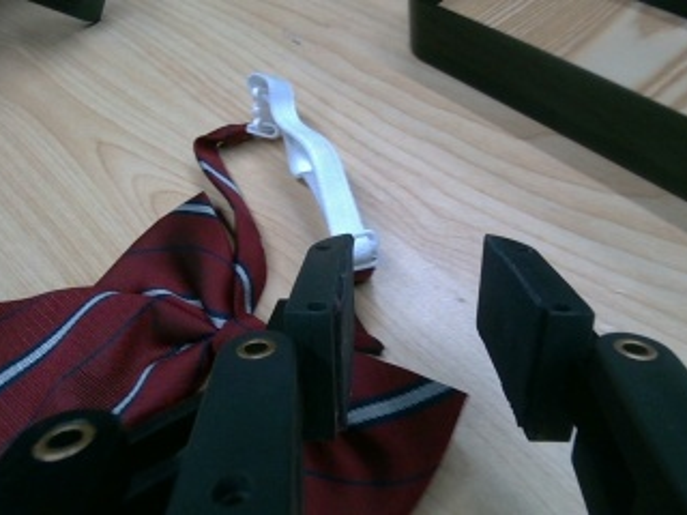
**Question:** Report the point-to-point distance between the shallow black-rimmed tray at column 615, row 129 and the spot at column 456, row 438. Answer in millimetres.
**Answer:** Around 128 millimetres, point to point.

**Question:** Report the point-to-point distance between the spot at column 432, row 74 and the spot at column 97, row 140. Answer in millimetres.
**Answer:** Around 157 millimetres, point to point.

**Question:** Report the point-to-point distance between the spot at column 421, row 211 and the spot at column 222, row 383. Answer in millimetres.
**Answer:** Around 125 millimetres, point to point.

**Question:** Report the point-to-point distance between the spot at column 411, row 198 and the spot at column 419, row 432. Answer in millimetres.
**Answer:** Around 90 millimetres, point to point.

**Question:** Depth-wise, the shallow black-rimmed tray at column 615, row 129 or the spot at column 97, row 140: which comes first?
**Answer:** It looks like the shallow black-rimmed tray at column 615, row 129 is nearer.

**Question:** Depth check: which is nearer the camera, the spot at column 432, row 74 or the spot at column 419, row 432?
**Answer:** That's the spot at column 419, row 432.

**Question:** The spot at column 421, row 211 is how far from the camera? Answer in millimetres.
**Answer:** About 175 millimetres.

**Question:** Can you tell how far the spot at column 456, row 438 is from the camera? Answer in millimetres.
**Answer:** About 130 millimetres from the camera.

